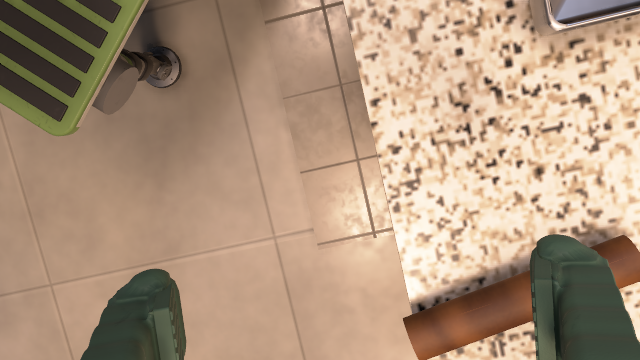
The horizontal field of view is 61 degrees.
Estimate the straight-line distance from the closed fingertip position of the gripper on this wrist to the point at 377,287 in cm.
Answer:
114.9

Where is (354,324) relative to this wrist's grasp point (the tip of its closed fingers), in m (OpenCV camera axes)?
(0.073, 0.311, 1.138)

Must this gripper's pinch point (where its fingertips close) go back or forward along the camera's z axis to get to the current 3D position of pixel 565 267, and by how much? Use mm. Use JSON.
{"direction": "back", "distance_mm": 33}

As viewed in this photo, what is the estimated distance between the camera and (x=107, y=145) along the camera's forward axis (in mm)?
1353

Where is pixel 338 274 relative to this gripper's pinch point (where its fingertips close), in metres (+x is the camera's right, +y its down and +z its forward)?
(0.032, 0.184, 1.124)

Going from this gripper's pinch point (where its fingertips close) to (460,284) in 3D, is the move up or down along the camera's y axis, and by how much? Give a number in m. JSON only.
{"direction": "down", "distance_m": 0.026}

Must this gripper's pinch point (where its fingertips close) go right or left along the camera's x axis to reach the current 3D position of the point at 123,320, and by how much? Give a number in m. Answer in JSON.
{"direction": "left", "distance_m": 0.082}

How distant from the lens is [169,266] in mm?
1382

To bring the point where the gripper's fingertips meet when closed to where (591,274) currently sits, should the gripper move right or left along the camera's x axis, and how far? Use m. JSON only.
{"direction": "right", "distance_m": 0.078}

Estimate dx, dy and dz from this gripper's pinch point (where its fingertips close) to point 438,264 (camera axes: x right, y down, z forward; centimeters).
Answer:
(7.2, 1.2, 16.8)

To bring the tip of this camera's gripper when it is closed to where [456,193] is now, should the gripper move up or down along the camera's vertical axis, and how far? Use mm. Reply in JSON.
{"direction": "up", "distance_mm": 40}

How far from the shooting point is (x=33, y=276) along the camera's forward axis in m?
1.413

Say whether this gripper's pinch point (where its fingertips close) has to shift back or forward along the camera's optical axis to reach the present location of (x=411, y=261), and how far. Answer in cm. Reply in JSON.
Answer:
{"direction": "forward", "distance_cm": 16.9}

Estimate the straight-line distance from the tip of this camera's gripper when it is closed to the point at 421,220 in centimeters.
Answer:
17.7

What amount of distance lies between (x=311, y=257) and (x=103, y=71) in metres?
0.712

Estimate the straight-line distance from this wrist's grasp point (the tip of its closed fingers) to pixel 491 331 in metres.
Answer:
0.183

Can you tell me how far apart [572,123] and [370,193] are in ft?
3.083

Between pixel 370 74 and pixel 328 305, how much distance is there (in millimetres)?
1056

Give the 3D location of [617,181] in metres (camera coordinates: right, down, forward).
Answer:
(0.206, 0.001, 0.379)

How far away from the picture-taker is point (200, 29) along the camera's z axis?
4.264 feet
